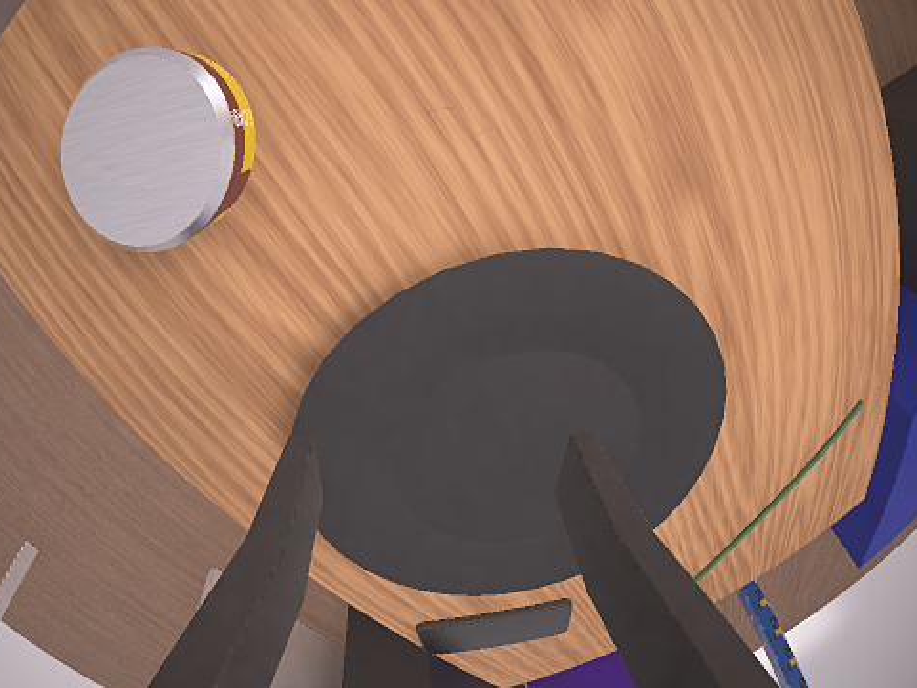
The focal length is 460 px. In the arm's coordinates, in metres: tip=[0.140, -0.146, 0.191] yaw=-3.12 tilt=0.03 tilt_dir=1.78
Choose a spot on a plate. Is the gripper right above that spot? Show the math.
Plate: at (499, 411)
Where the gripper would land: (422, 293)
Error right in the picture ~ 0.043 m
Error up in the picture ~ -0.072 m
Picture right, in the arm's axes = (cos(yaw), sin(yaw)) = (cos(-3.12), sin(-3.12)) = (-1.000, -0.022)
Picture up, in the arm's axes = (-sin(yaw), cos(yaw)) = (0.022, -1.000)
Move = error right * picture right + error up * picture up = 0.043 * (-1.000, -0.022) + (-0.072) * (0.022, -1.000) = (-0.045, 0.071) m
Goal = tip + move = (0.140, -0.146) + (-0.045, 0.071) = (0.095, -0.075) m
Distance to move = sqrt((-0.045)**2 + 0.071**2) = 0.084 m
Lined up (within 0.02 m)? 0.084 >= 0.02, so no
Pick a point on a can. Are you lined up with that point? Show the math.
Can: at (155, 148)
Where the gripper would land: (422, 293)
Error right in the picture ~ -0.103 m
Error up in the picture ~ 0.069 m
Picture right, in the arm's axes = (cos(yaw), sin(yaw)) = (cos(-3.12), sin(-3.12)) = (-1.000, -0.022)
Picture up, in the arm's axes = (-sin(yaw), cos(yaw)) = (0.022, -1.000)
Move = error right * picture right + error up * picture up = -0.103 * (-1.000, -0.022) + 0.069 * (0.022, -1.000) = (0.105, -0.067) m
Goal = tip + move = (0.140, -0.146) + (0.105, -0.067) = (0.245, -0.213) m
Distance to move = sqrt(0.105**2 + (-0.067)**2) = 0.125 m
Lined up (within 0.02 m)? 0.125 >= 0.02, so no
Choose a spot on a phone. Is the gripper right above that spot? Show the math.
Phone: at (495, 627)
Where the gripper would land: (422, 293)
Error right in the picture ~ 0.078 m
Error up in the picture ~ -0.321 m
Picture right, in the arm's axes = (cos(yaw), sin(yaw)) = (cos(-3.12), sin(-3.12)) = (-1.000, -0.022)
Picture up, in the arm's axes = (-sin(yaw), cos(yaw)) = (0.022, -1.000)
Move = error right * picture right + error up * picture up = 0.078 * (-1.000, -0.022) + (-0.321) * (0.022, -1.000) = (-0.085, 0.319) m
Goal = tip + move = (0.140, -0.146) + (-0.085, 0.319) = (0.055, 0.173) m
Distance to move = sqrt((-0.085)**2 + 0.319**2) = 0.330 m
Lined up (within 0.02 m)? 0.330 >= 0.02, so no
